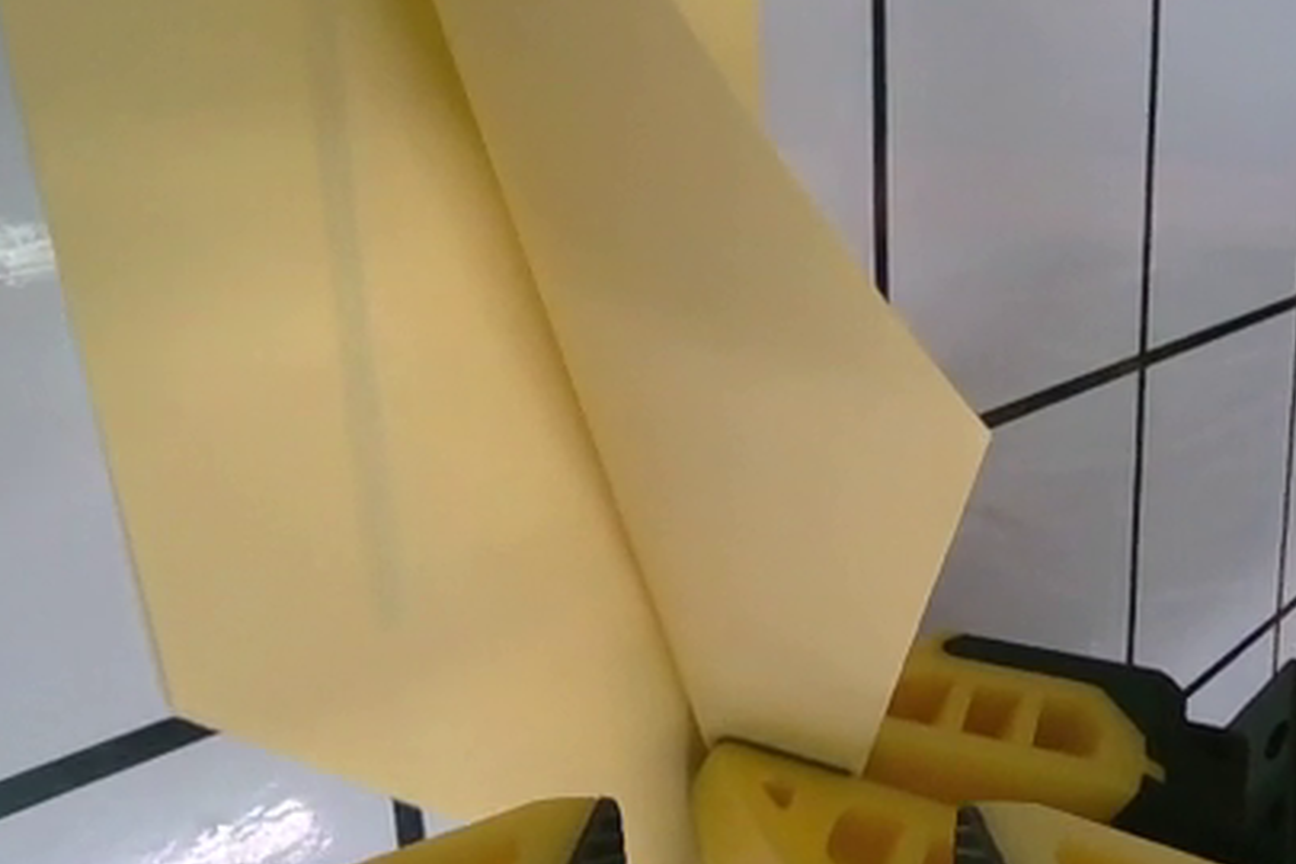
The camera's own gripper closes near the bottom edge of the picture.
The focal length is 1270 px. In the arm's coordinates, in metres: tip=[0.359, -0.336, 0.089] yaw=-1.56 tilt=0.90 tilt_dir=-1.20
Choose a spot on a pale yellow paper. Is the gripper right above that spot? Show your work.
Pale yellow paper: at (388, 580)
Where the gripper would land: (267, 617)
Gap right in the image ≈ 0.016 m
Gap up in the image ≈ 0.001 m
Image right, in the arm's axes = (cos(yaw), sin(yaw)) = (cos(-1.56), sin(-1.56)) = (0.011, -1.000)
Image up, in the arm's axes = (-sin(yaw), cos(yaw)) = (1.000, 0.011)
Move = gap right × image right + gap up × image up = 0.016 × (0.011, -1.000) + 0.001 × (1.000, 0.011) = (0.001, -0.016) m
Goal = tip + move = (0.359, -0.336) + (0.001, -0.016) = (0.360, -0.352) m
Length of the move = √(0.001² + (-0.016)²) = 0.016 m
Lined up (within 0.02 m)? 0.016 < 0.02, so yes
